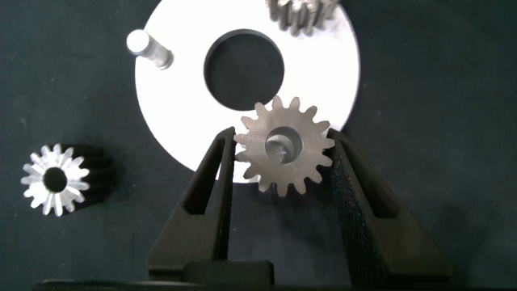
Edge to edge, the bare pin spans 11 mm.
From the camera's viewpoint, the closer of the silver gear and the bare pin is the silver gear.
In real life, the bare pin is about 29 mm long.
